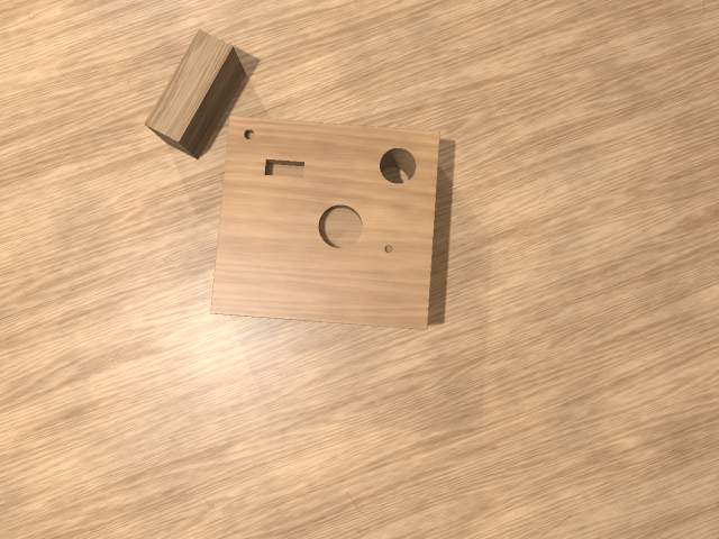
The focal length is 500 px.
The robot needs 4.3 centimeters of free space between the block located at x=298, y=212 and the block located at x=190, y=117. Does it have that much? No.
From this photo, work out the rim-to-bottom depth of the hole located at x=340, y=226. Approx. 1.2 centimeters.
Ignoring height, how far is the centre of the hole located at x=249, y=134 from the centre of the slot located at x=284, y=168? Approx. 3.7 centimeters.
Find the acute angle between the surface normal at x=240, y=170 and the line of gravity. Approx. 0°.
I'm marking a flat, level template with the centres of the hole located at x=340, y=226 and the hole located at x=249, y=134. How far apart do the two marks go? Approx. 9.7 centimeters.
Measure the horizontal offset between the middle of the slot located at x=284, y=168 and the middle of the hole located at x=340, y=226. Approx. 6.0 centimeters.
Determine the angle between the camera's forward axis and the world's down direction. Approx. 4°.
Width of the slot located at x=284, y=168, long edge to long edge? Approx. 1.2 centimeters.
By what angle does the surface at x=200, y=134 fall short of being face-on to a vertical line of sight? Approx. 90°.
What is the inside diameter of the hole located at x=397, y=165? Approx. 2.7 centimeters.
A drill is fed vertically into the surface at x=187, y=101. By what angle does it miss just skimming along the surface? Approx. 90°.
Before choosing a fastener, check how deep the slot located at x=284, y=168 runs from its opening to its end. Approx. 1.2 centimeters.
